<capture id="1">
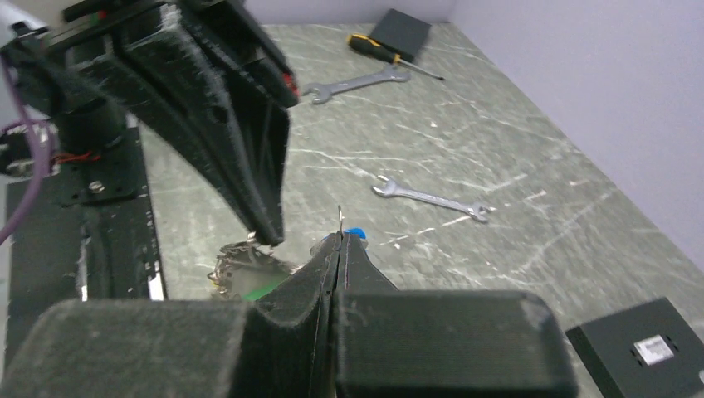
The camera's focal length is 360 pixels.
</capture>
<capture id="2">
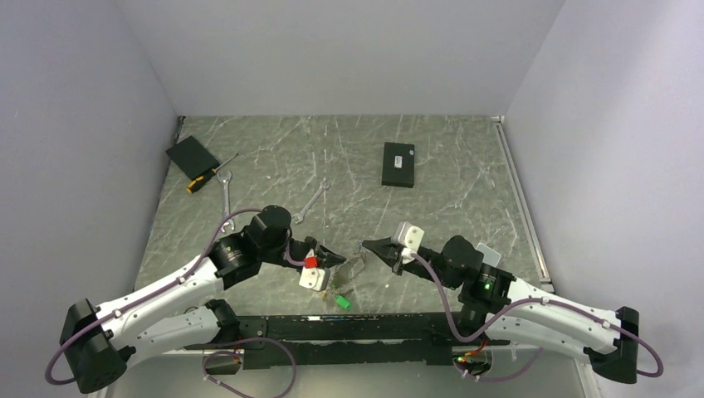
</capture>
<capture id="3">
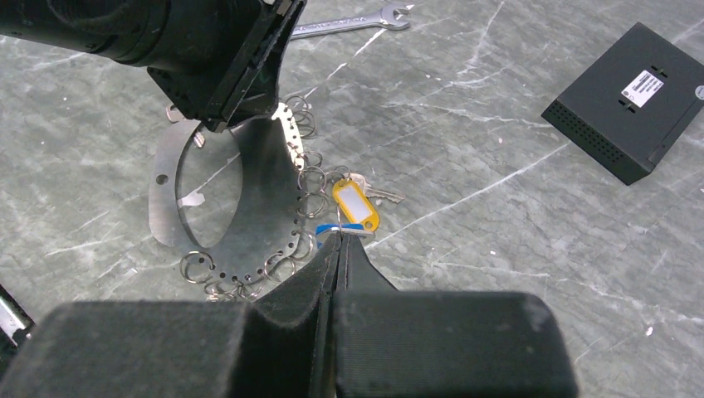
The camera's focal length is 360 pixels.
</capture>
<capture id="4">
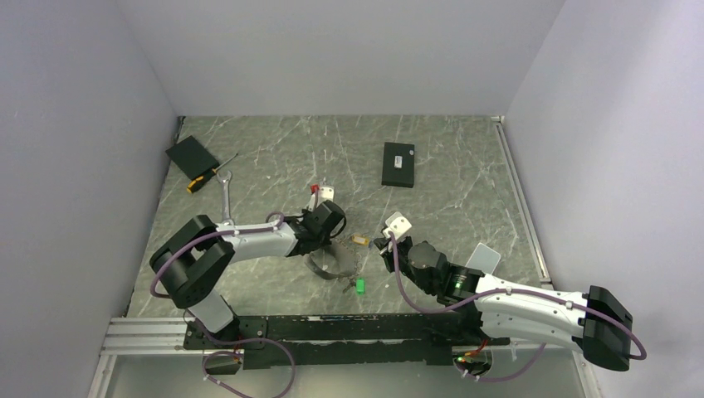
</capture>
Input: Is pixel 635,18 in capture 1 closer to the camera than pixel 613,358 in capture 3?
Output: nope
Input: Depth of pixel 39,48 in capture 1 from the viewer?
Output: 305 millimetres
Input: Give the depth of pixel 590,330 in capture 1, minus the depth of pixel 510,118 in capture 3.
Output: 64 millimetres
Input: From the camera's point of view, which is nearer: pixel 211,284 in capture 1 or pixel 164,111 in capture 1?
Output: pixel 164,111 in capture 1
